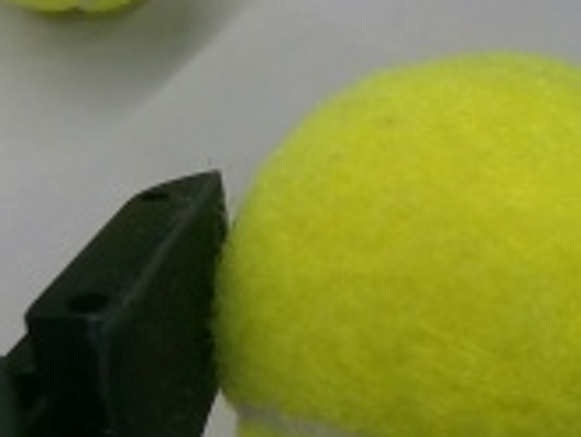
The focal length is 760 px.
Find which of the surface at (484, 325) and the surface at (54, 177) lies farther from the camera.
The surface at (54, 177).
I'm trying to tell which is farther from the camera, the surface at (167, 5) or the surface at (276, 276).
The surface at (167, 5).
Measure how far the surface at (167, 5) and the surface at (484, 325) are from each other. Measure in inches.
7in.
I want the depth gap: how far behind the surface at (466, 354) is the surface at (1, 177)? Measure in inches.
4in.
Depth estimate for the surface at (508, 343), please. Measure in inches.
3in.
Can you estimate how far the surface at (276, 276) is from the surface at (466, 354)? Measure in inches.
1in.
